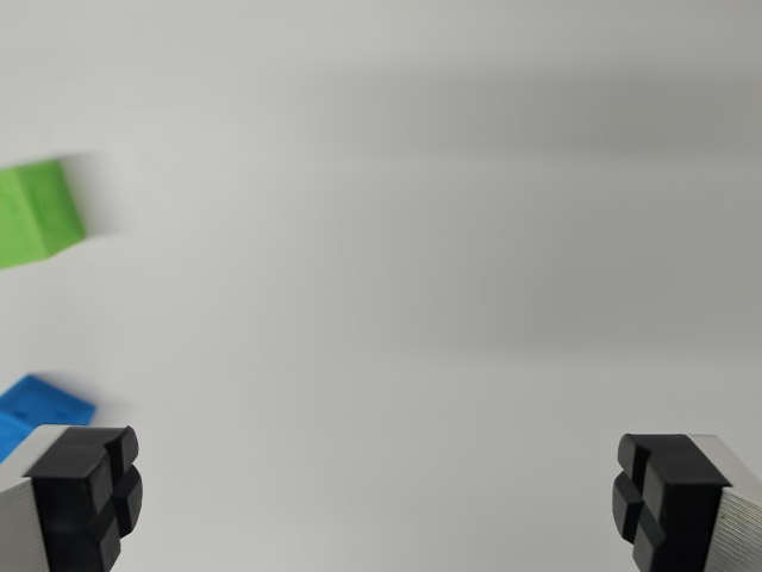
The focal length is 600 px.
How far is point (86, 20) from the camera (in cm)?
36.7
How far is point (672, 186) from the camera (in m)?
0.410
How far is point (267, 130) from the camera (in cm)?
38.9
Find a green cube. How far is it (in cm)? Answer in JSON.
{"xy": [41, 223], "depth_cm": 35.6}
